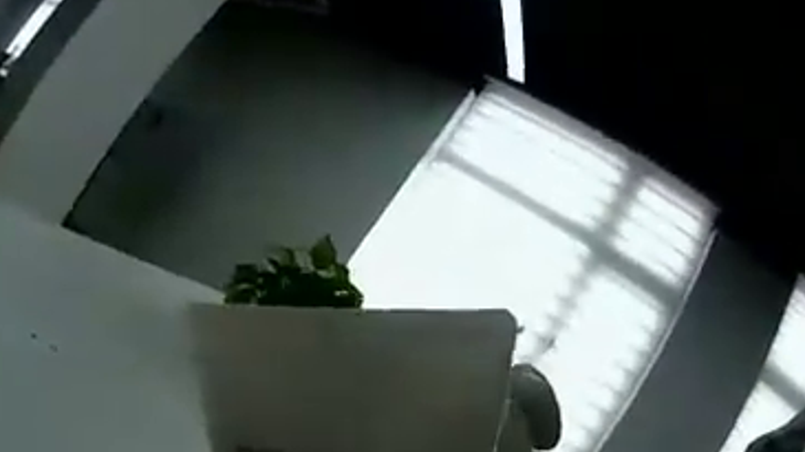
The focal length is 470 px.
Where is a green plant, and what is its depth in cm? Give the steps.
Location: (292, 281)
Opposite edges: (232, 271), (349, 271)
Apparent span = 349 - 232 = 117 px
True span ≈ 30.6 cm
Distance = focal length × true span / apparent span = 470 × 30.6 / 117 = 122.9 cm
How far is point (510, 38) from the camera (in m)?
2.03
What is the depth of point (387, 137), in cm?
283.1
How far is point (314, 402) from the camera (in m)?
0.08
